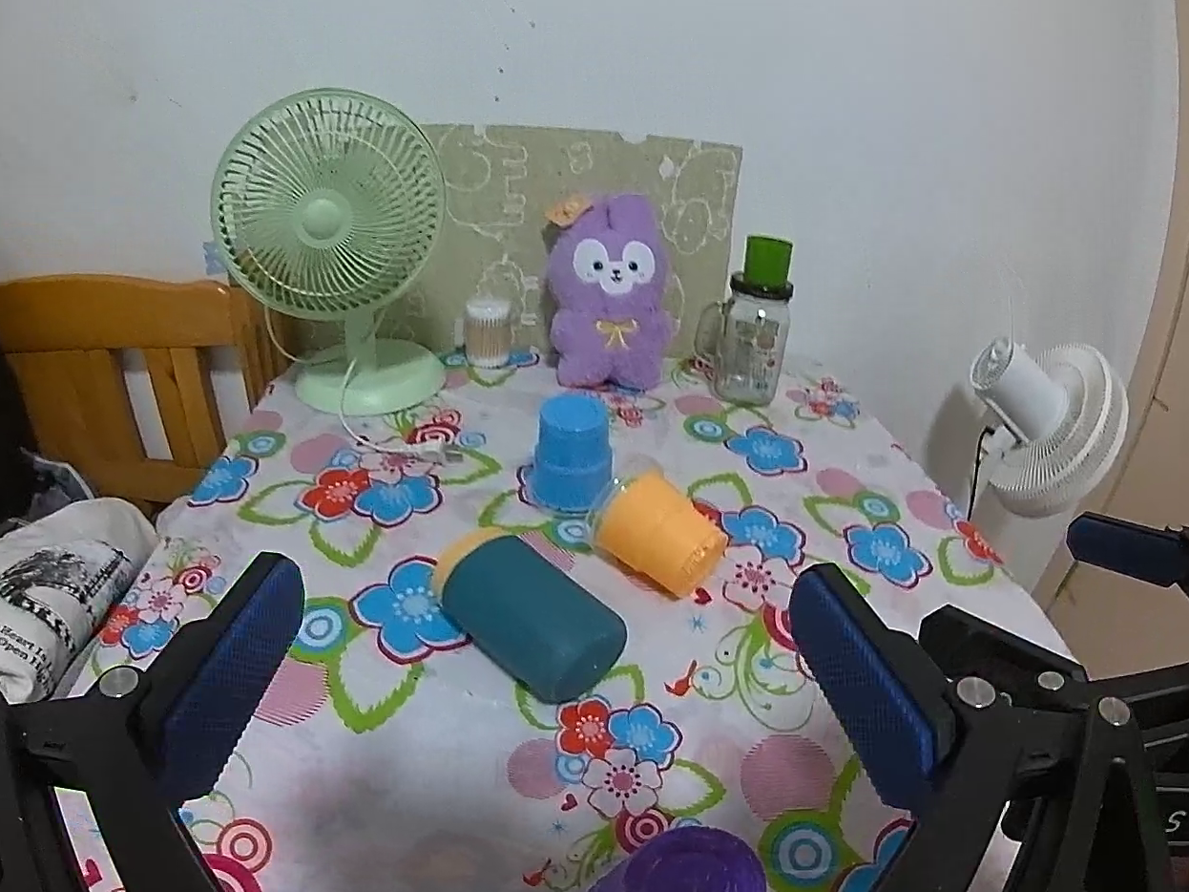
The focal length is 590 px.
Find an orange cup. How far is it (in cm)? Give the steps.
Location: (657, 531)
Edges: (634, 573), (687, 495)
Size in the image = √((687 - 634)² + (573 - 495)²) = 94 px
Physical size ≈ 6.4 cm
Depth = focal length · physical size / size in the image = 590 · 6.4 / 94 = 40.2 cm
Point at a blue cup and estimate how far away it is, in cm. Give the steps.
Location: (572, 455)
Edges: (561, 513), (586, 394)
Size in the image = √((586 - 561)² + (513 - 394)²) = 122 px
Physical size ≈ 9.5 cm
Depth = focal length · physical size / size in the image = 590 · 9.5 / 122 = 45.9 cm
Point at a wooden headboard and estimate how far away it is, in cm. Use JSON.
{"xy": [128, 354], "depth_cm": 71.1}
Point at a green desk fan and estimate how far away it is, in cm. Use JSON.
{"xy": [328, 249], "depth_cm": 47.7}
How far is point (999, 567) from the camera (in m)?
0.382
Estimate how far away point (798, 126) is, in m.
0.649
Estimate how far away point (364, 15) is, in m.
0.564
